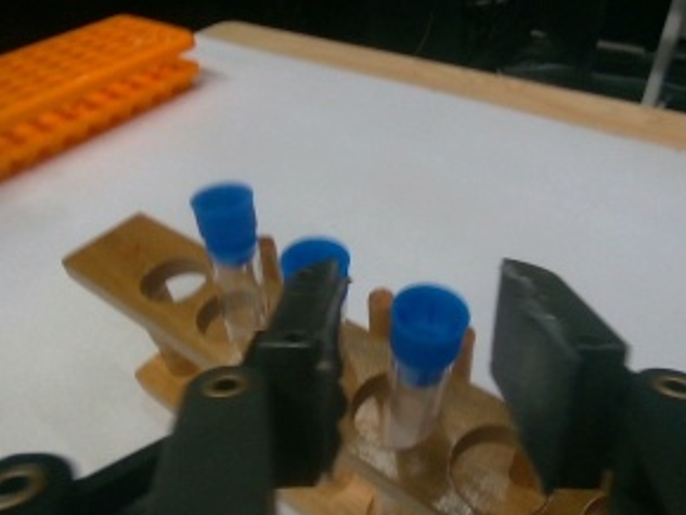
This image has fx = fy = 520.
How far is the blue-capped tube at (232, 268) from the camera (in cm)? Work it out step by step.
Actual size ≈ 1.3 cm
Edges: (213, 274), (259, 261)
Size in pixels = √((259 - 213)² + (274 - 261)²) = 48 px
Distance = focal length · actual size / size in pixels = 520 · 1.3 / 48 = 14.1 cm
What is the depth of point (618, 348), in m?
0.069
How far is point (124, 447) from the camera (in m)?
0.223
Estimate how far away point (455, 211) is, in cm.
32.6
